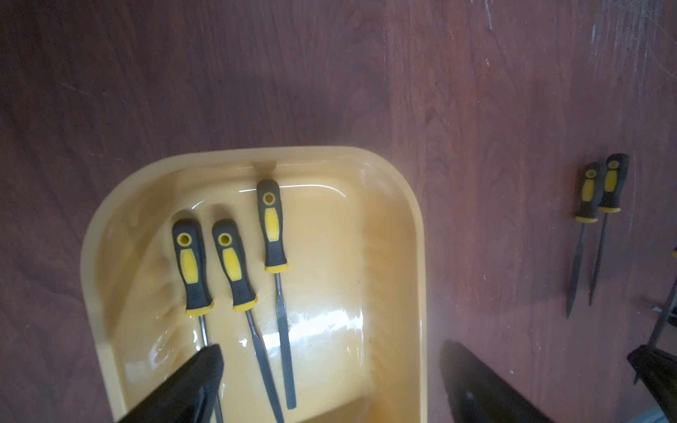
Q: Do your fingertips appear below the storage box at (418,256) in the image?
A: yes
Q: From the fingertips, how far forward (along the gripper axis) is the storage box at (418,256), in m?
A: 0.055
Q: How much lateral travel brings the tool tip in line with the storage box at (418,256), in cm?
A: 5.1 right
